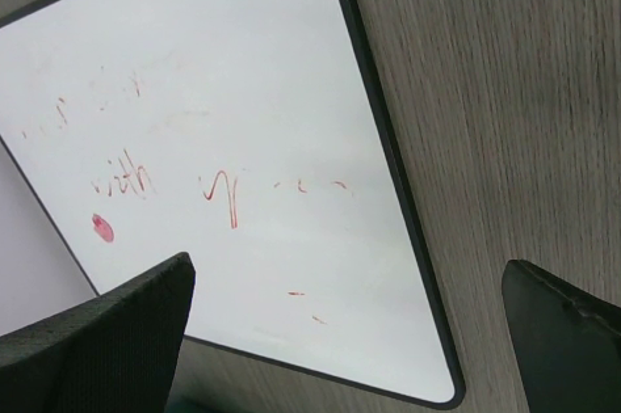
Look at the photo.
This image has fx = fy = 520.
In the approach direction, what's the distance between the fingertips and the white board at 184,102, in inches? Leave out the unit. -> 6.2
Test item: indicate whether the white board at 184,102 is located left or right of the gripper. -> left
